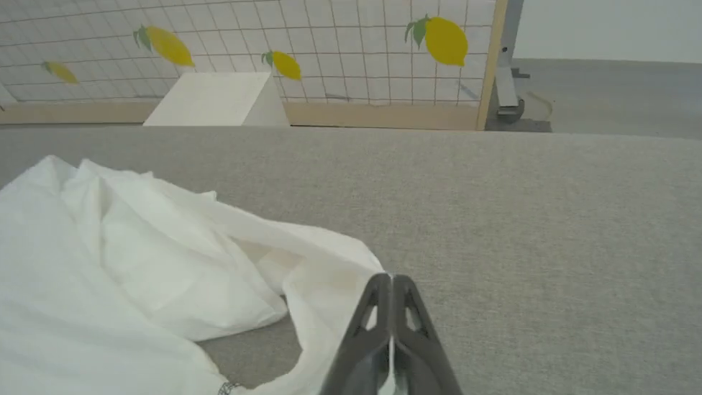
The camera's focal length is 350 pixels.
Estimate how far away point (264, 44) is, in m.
0.729
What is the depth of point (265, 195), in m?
0.255
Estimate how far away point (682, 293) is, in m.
0.187
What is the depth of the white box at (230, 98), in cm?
74.7
